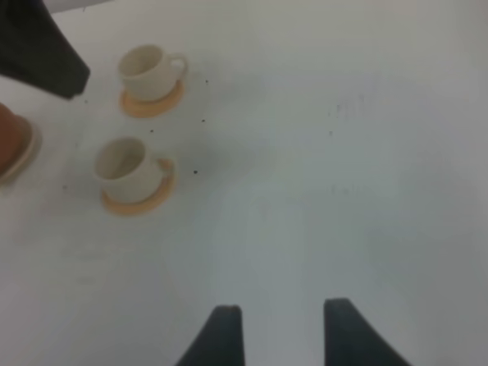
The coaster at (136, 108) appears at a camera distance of 51 cm.
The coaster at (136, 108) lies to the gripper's left.
